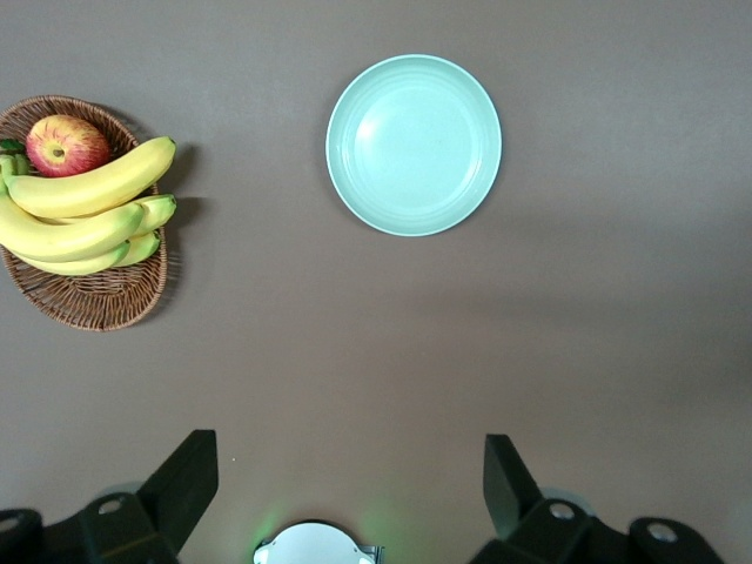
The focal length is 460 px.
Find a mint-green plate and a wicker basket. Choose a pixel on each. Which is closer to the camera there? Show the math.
Mint-green plate: at (414, 135), depth ~ 53.1 cm
Wicker basket: at (113, 299), depth ~ 58.7 cm
Compare the depths: 53.1 < 58.7
Closer: mint-green plate
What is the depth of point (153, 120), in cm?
53.6
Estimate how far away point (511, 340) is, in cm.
60.6
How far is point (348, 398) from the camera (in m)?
0.636
